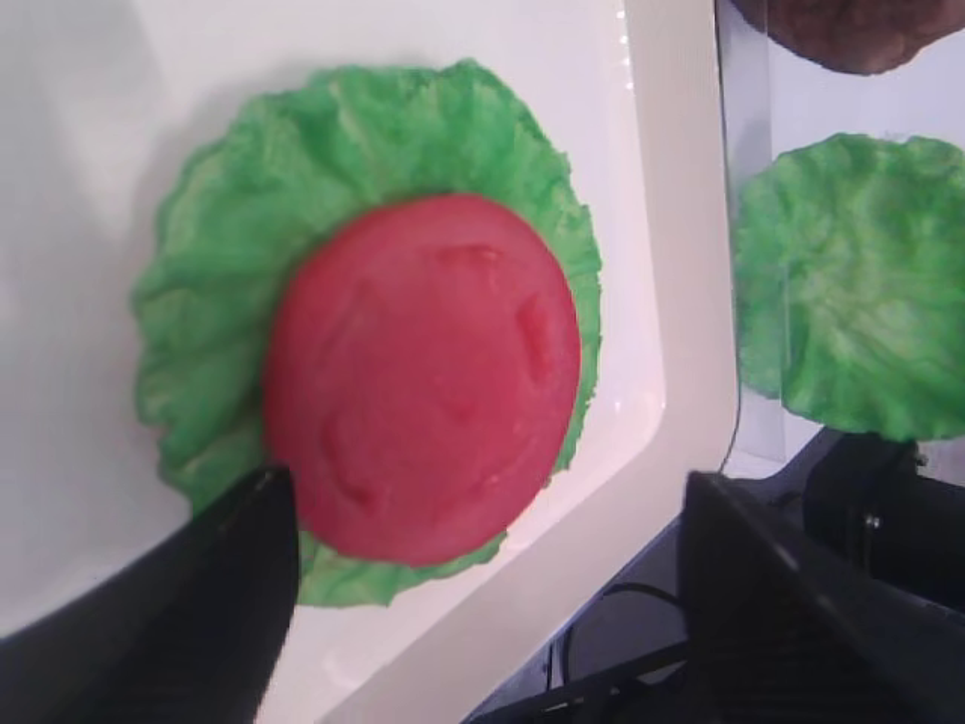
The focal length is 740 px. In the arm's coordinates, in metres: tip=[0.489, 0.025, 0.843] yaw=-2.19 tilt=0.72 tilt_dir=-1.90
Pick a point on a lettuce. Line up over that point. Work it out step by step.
Lettuce: pixel (225, 285)
Where the gripper would land: (396, 454)
Offset right in the picture ≈ -0.026 m
Offset up in the picture ≈ 0.034 m
Picture right, in the arm's axes = (cos(yaw), sin(yaw)) = (cos(-2.19), sin(-2.19)) = (-0.580, -0.814)
Picture up, in the arm's axes = (-sin(yaw), cos(yaw)) = (0.814, -0.580)
Move = offset right × picture right + offset up × picture up = -0.026 × (-0.580, -0.814) + 0.034 × (0.814, -0.580) = (0.043, 0.001) m
Goal = tip + move = (0.489, 0.025) + (0.043, 0.001) = (0.532, 0.026) m
Length of the move = √(0.043² + 0.001²) = 0.043 m
Lined up to begin with (within 0.02 m)? 0.043 ≥ 0.02, so no
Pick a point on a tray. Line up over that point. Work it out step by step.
Tray: pixel (671, 302)
Where the gripper would land: (396, 454)
Offset right in the picture ≈ 0.146 m
Offset up in the picture ≈ 0.010 m
Picture right, in the arm's axes = (cos(yaw), sin(yaw)) = (cos(-2.19), sin(-2.19)) = (-0.580, -0.814)
Picture up, in the arm's axes = (-sin(yaw), cos(yaw)) = (0.814, -0.580)
Move = offset right × picture right + offset up × picture up = 0.146 × (-0.580, -0.814) + 0.010 × (0.814, -0.580) = (-0.077, -0.125) m
Goal = tip + move = (0.489, 0.025) + (-0.077, -0.125) = (0.412, -0.100) m
Length of the move = √((-0.077)² + (-0.125)²) = 0.147 m
Lined up to begin with (within 0.02 m)? 0.147 ≥ 0.02, so no
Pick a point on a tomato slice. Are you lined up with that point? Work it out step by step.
Tomato slice: pixel (422, 376)
Where the gripper would land: (396, 454)
Offset right in the picture ≈ 0.006 m
Offset up in the picture ≈ 0.015 m
Picture right, in the arm's axes = (cos(yaw), sin(yaw)) = (cos(-2.19), sin(-2.19)) = (-0.580, -0.814)
Picture up, in the arm's axes = (-sin(yaw), cos(yaw)) = (0.814, -0.580)
Move = offset right × picture right + offset up × picture up = 0.006 × (-0.580, -0.814) + 0.015 × (0.814, -0.580) = (0.009, -0.014) m
Goal = tip + move = (0.489, 0.025) + (0.009, -0.014) = (0.498, 0.011) m
Length of the move = √(0.009² + (-0.014)²) = 0.017 m
Lined up (within 0.02 m)? 0.017 < 0.02, so yes
